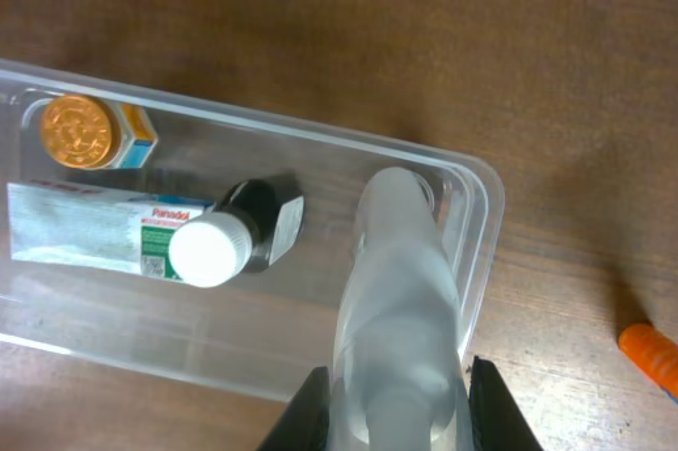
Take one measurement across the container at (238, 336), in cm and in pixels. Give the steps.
True span ≈ 20.6 cm
Edge pixels: (180, 378), (236, 107)
Apparent span = √((236 - 180)² + (378 - 107)²) = 277 px
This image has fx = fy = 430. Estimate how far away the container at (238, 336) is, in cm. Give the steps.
Depth = focal length · true span / apparent span = 430 · 20.6 / 277 = 32.0 cm
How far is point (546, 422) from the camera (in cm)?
31.7
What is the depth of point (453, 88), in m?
0.27
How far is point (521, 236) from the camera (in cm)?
28.9
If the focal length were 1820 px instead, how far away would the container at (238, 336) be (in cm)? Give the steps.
Depth = focal length · true span / apparent span = 1820 · 20.6 / 277 = 135.4 cm
